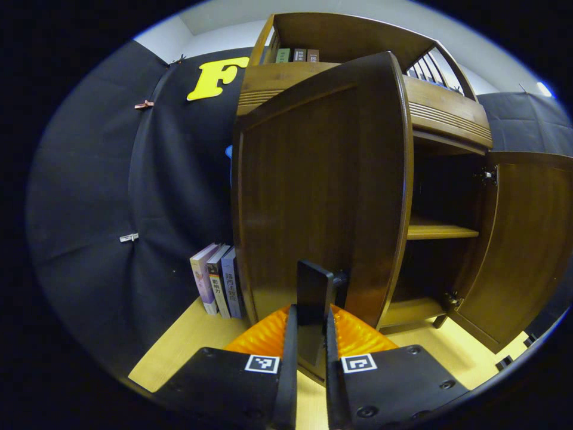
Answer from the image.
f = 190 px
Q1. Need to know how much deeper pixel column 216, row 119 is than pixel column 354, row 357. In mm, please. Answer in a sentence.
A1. How much farther pixel column 216, row 119 is than pixel column 354, row 357 from the camera: 625mm.

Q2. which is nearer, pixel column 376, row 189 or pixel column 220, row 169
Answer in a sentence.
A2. Measured from the camera, the closer of pixel column 376, row 189 and pixel column 220, row 169 is pixel column 376, row 189.

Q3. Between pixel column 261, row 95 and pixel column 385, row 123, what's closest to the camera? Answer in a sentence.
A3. Depth-wise, of pixel column 261, row 95 and pixel column 385, row 123, the nearer is pixel column 385, row 123.

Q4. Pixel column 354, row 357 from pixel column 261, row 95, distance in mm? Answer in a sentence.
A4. The direct distance between pixel column 354, row 357 and pixel column 261, row 95 works out to 392mm.

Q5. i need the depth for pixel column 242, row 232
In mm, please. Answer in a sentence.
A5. From the look of it, pixel column 242, row 232 is 343mm from the camera.

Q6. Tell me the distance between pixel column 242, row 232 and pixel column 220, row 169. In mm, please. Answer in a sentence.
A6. In the real scene, pixel column 242, row 232 and pixel column 220, row 169 are separated by 494mm, point to point.

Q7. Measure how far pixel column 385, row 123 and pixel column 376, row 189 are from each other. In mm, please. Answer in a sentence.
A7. The straight-line distance between pixel column 385, row 123 and pixel column 376, row 189 is 54mm.

